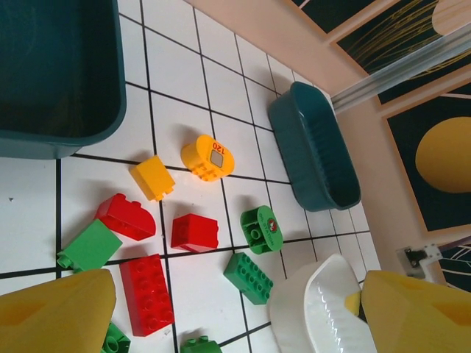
> Someone wants to drag the green brick at (243, 272) to the teal tray at (322, 189). Do they drag it right or left in the picture?
Right.
> Across the image, toward the white container at (316, 310), which way does the green brick at (243, 272) need to go? Left or right?
Right.
> The green brick at (243, 272) doesn't move. Which direction in the frame, up or down, does the teal tray at (322, 189) have to travel to reach it?
Down.
> In this photo, which way must the teal tray at (322, 189) travel vertically to reach the white container at (316, 310): up or down?
Down.
> Does the green brick at (243, 272) come in narrower than 6 cm? Write 1 for yes and 0 for no.
1
